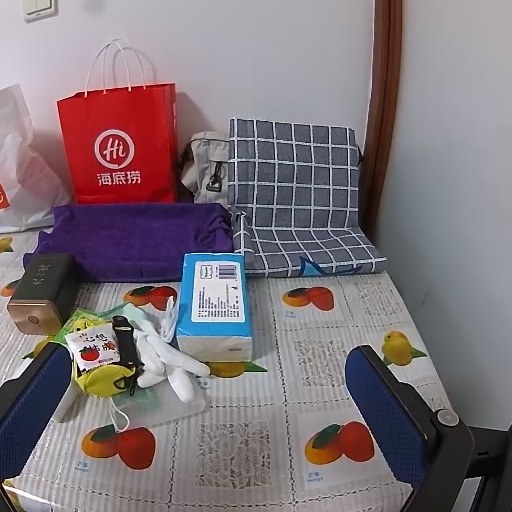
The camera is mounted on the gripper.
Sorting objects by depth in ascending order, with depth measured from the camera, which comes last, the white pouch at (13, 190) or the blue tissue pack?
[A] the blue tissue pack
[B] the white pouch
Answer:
[B] the white pouch
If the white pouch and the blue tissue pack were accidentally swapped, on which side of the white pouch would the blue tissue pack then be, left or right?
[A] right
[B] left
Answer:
[B] left
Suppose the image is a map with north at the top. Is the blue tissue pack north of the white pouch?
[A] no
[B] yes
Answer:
[A] no
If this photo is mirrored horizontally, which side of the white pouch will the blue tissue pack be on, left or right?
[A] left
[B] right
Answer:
[A] left
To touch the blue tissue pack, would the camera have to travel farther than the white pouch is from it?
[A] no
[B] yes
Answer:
[A] no
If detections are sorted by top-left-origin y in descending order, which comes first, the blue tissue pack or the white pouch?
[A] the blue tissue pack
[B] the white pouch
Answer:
[A] the blue tissue pack
